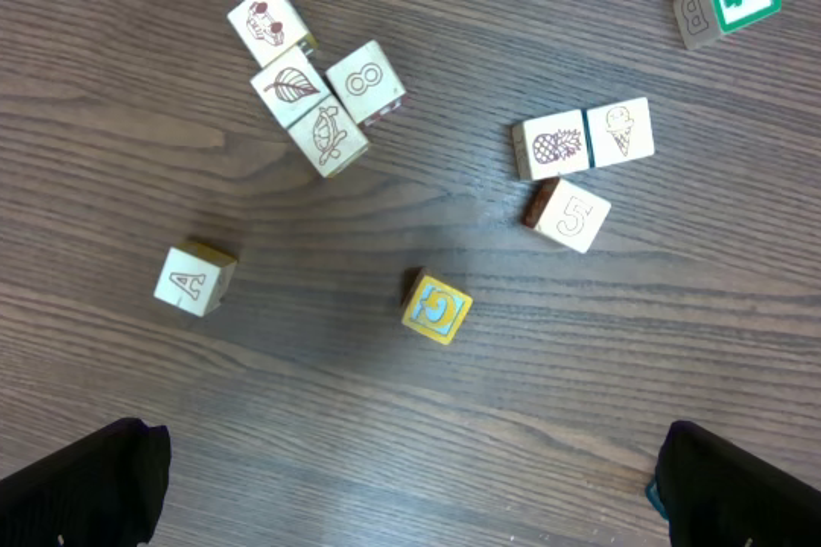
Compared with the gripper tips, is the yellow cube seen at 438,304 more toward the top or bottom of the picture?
The yellow cube seen at 438,304 is nearer the top of the picture than the gripper tips.
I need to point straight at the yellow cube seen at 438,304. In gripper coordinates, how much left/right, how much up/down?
It's 0.024 m right and 0.058 m down in the gripper's frame.
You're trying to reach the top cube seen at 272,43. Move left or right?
Going by the photo, left.
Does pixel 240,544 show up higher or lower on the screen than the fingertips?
Pixel 240,544 is lower in the image.
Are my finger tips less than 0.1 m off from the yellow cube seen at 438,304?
No
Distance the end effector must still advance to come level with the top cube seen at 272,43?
That'd be 0.199 m.
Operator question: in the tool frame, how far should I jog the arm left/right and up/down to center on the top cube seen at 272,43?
The sideways and vertical offset from the gripper's axis to the top cube seen at 272,43 is 0.060 m left and 0.068 m up.
